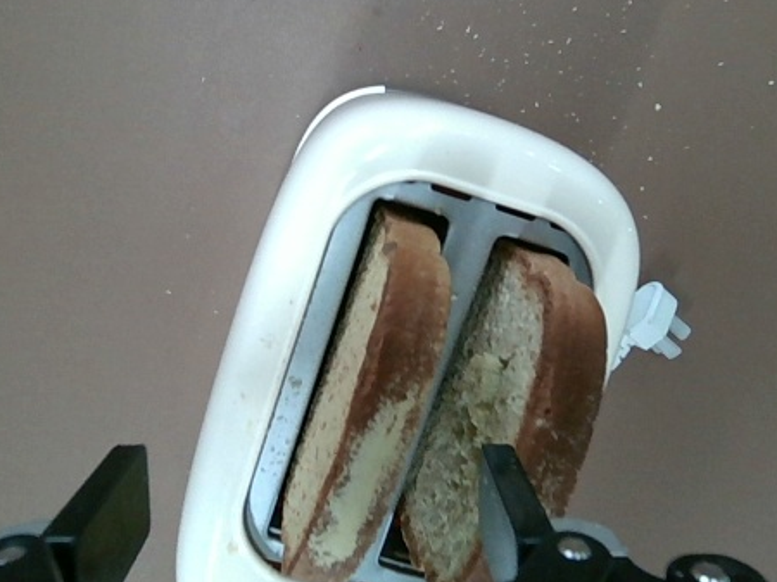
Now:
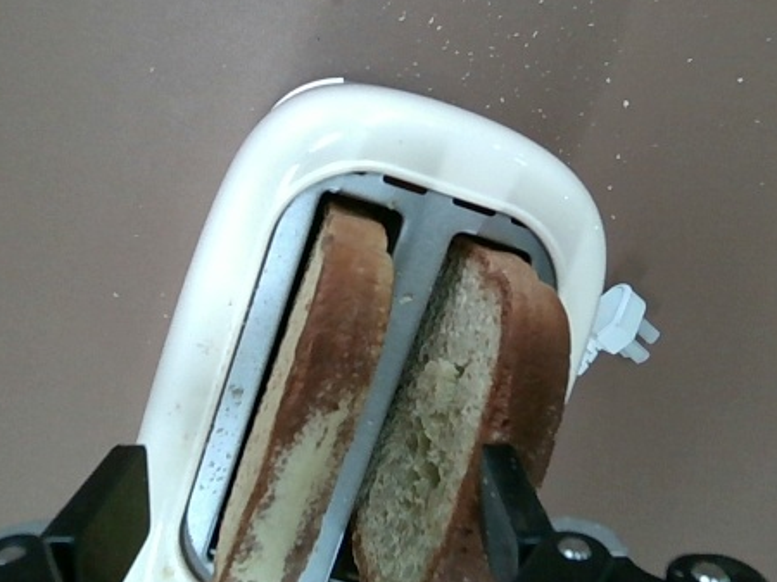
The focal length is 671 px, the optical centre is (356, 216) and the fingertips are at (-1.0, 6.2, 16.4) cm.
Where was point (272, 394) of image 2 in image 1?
[339, 385]
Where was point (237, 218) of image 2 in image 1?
[296, 223]
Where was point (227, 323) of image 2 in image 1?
[288, 320]
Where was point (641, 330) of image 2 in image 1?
[673, 327]
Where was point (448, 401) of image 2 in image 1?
[493, 391]
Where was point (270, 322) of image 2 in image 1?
[326, 318]
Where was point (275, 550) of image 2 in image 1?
[348, 524]
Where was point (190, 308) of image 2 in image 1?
[253, 305]
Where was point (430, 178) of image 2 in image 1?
[475, 186]
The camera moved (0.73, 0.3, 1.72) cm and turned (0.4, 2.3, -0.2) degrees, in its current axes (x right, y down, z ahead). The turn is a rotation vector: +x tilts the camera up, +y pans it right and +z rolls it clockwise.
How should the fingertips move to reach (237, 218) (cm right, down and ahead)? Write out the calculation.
Same point in image 1: (296, 223)
Lens distortion: small
Corrected for the turn = (296, 223) rotated by (-0.4, -2.3, 0.2) degrees = (269, 227)
Disparity in x = 269 − 237 = 32 px
Pixels from centre = 269 − 356 = -87 px
Depth = (focal length × move right − pixels from centre × move ahead) / disparity = (671 × 0.73 − (-87) × 1.72) / 32 = (489.83 − (-149.64)) / 32 = 639.47 / 32 = 20.0 cm
Right of the camera = (x − centre x) × depth / focal length = (237 − 356) × 20.0 / 671 = -3.5 cm
Down from the camera = (y − centre y) × depth / focal length = (218 − 216) × 20.0 / 671 = 0.1 cm
Offset = (right, down, depth) − fingertips = (-3.5, 0.1, 20.0) − (-1.0, 6.2, 16.4) = (-2.5, -6.1, 3.6) cm
Is that point where the fingertips would close? no
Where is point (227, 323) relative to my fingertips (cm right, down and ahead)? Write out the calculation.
Same point in image 1: (288, 320)
Lens distortion: small
Corrected for the turn = (288, 320) rotated by (-0.4, -2.3, 0.2) degrees = (260, 325)
Disparity in x = 260 − 227 = 33 px
Pixels from centre = 260 − 356 = -96 px
Depth = (focal length × move right − pixels from centre × move ahead) / disparity = (671 × 0.73 − (-96) × 1.72) / 33 = (489.83 − (-165.12)) / 33 = 654.95 / 33 = 19.8 cm
Right of the camera = (x − centre x) × depth / focal length = (227 − 356) × 19.8 / 671 = -3.8 cm
Down from the camera = (y − centre y) × depth / focal length = (323 − 216) × 19.8 / 671 = 3.2 cm
Offset = (right, down, depth) − fingertips = (-3.8, 3.2, 19.8) − (-1.0, 6.2, 16.4) = (-2.8, -3.0, 3.4) cm
Is that point where the fingertips would close? no
